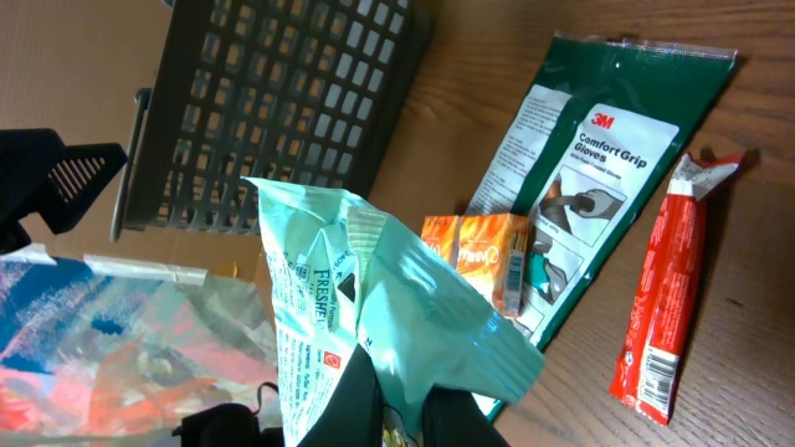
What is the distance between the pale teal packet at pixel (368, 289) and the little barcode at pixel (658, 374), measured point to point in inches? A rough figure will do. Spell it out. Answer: Eight inches.
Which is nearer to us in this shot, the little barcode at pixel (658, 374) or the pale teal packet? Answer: The pale teal packet.
